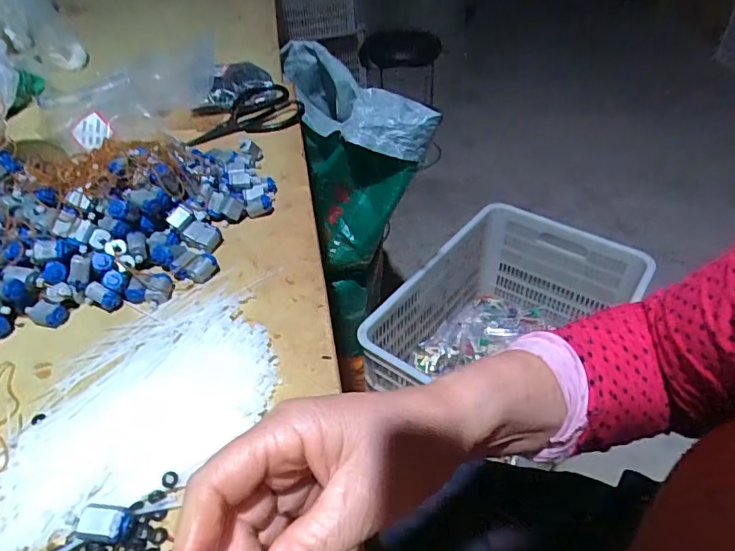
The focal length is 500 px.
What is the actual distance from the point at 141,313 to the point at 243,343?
0.116 m

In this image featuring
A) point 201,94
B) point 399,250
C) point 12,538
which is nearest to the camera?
point 12,538

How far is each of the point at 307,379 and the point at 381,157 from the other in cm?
48.6

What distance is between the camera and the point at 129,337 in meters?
0.419

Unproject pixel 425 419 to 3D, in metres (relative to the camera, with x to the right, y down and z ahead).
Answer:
(0.026, 0.064, 0.218)

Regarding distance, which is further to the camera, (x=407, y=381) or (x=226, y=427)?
(x=407, y=381)

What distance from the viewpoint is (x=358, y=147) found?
763 millimetres

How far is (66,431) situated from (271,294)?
186 mm

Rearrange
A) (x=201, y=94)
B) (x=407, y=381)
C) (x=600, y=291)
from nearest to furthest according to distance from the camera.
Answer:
(x=201, y=94), (x=407, y=381), (x=600, y=291)

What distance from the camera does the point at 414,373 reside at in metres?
0.906

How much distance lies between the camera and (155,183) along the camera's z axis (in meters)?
0.499

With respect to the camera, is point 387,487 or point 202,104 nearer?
point 387,487

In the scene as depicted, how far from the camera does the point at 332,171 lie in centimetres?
81.7

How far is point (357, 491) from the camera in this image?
0.197 meters

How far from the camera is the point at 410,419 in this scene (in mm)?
215

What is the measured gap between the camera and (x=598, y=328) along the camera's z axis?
1.095 ft

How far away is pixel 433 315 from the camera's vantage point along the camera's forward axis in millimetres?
1240

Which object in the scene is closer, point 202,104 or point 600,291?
point 202,104

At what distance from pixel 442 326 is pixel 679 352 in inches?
39.34

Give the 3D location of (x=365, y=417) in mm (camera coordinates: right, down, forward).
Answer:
(-1, 60, 211)

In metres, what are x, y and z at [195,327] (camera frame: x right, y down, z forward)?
(-0.146, 0.044, 0.421)

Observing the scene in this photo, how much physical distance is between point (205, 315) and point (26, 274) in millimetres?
170

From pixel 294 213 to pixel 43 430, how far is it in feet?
0.987
